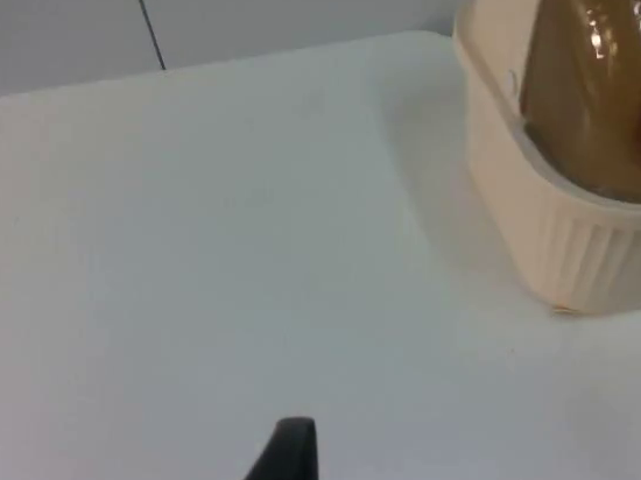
Query: closer to camera: pixel (530, 259) or pixel (51, 175)?
Result: Pixel (530, 259), by the look of it.
Query: hey which is further back, pixel (512, 327) or pixel (367, 138)
Result: pixel (367, 138)
Query: From this vantage point, how far off is pixel (435, 454)?
Result: 45.4 cm, roughly.
Query: Please estimate how far pixel (462, 346) lies from pixel (435, 454).
Result: Just about 8.4 cm.
Query: Distance of pixel (191, 30) from the lens?
Result: I'd estimate 72.8 cm.
